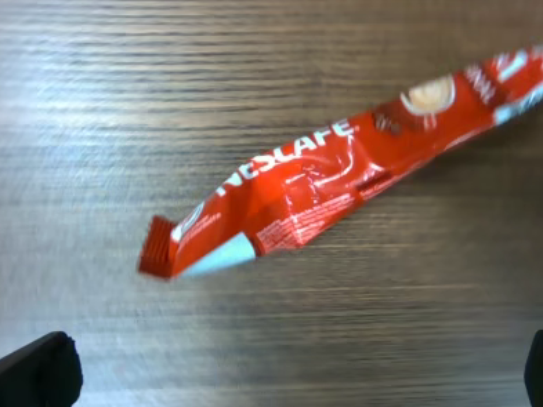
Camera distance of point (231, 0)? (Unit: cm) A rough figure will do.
14
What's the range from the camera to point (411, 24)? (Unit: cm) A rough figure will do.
14
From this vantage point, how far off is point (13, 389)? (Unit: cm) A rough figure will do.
8
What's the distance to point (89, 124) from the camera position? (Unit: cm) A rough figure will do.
15
